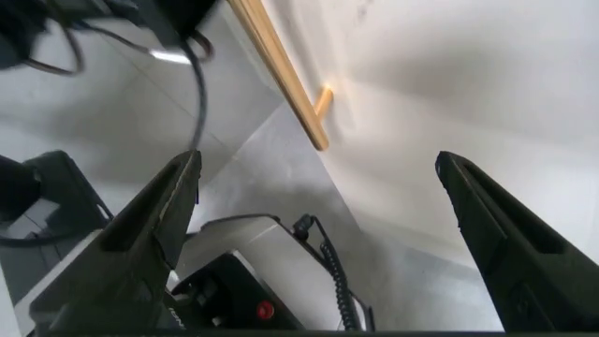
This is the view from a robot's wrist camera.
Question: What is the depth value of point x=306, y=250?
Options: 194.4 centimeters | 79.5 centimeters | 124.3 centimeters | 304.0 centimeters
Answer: 79.5 centimeters

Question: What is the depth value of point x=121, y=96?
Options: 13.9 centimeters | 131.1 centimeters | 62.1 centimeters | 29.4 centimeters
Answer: 62.1 centimeters

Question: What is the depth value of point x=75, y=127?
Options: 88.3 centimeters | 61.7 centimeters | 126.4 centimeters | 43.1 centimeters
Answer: 61.7 centimeters

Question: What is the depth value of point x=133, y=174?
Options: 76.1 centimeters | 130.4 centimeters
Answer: 76.1 centimeters

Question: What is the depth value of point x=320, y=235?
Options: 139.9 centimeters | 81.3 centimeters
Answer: 81.3 centimeters

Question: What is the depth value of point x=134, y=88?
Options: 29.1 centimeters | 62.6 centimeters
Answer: 62.6 centimeters

